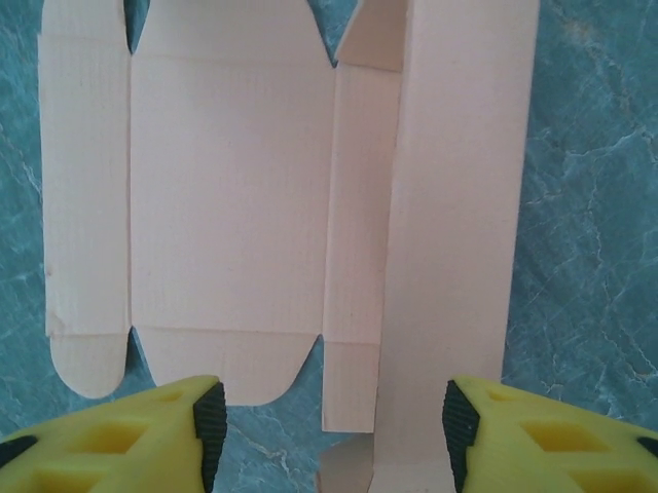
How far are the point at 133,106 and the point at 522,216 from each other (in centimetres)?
21.1

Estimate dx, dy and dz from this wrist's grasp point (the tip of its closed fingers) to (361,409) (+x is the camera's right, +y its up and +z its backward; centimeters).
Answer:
(1.5, -5.8, -13.1)

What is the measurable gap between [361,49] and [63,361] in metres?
0.225

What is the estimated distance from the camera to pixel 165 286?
0.211m

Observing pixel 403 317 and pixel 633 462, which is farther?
pixel 403 317

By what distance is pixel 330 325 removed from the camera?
21.8cm

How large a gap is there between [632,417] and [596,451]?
230 mm

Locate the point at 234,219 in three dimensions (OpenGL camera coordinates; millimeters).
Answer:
(-51, 12, -208)

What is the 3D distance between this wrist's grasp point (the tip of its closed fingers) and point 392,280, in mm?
32

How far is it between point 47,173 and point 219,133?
0.292 feet

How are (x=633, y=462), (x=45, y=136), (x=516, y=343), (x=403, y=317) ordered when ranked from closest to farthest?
(x=633, y=462) < (x=403, y=317) < (x=45, y=136) < (x=516, y=343)

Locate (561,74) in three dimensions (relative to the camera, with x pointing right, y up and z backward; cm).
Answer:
(12.0, 8.9, -20.9)

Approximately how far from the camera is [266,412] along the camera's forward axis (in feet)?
0.728

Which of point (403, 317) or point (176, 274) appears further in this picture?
point (176, 274)

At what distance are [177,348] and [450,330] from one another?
160mm

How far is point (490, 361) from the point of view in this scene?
114 millimetres

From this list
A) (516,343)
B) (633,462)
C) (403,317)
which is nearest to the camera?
(633,462)

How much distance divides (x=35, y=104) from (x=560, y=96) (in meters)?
0.268

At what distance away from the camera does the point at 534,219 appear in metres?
0.217

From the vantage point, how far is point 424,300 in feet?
0.352

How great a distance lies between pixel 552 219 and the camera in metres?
0.218

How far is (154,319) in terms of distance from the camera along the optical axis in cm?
21.2

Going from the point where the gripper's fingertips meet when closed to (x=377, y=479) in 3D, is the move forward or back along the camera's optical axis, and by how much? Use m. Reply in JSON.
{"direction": "forward", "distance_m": 0.024}

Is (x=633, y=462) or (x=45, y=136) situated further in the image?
(x=45, y=136)

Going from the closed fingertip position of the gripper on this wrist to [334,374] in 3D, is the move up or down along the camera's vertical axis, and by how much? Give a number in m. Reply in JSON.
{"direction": "down", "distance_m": 0.037}

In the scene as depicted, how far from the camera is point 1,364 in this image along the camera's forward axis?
212 mm

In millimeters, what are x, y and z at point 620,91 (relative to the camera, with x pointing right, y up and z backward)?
(153, 80, -211)
